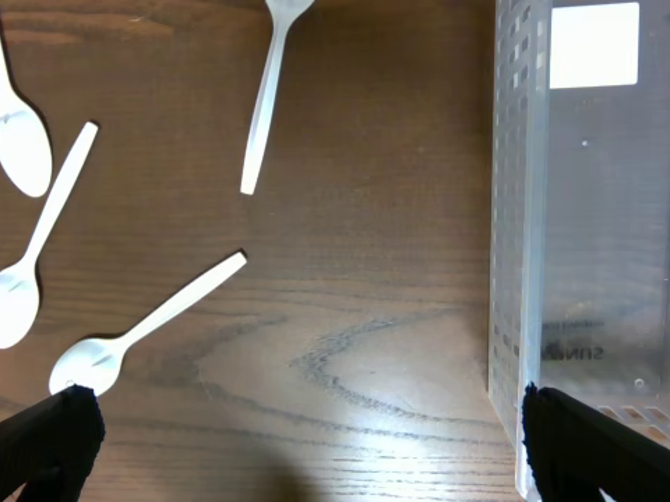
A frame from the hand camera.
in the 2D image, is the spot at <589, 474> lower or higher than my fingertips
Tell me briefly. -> In the 2D image, the spot at <589, 474> appears lower than the fingertips.
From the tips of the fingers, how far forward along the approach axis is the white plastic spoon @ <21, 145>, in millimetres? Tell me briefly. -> The approach depth from the fingertips to the white plastic spoon @ <21, 145> is about 222mm.
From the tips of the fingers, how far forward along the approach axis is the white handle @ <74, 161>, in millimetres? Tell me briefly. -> The approach depth from the fingertips to the white handle @ <74, 161> is about 217mm.
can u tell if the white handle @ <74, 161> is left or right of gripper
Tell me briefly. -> From the hand's current position, the white handle @ <74, 161> is to the left.
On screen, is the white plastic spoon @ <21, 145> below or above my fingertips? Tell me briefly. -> In the image, the white plastic spoon @ <21, 145> is above the fingertips.
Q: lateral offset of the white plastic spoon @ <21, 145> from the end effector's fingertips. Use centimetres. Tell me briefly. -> The off-center distance of the white plastic spoon @ <21, 145> from the gripper centerline is 18.5cm left.
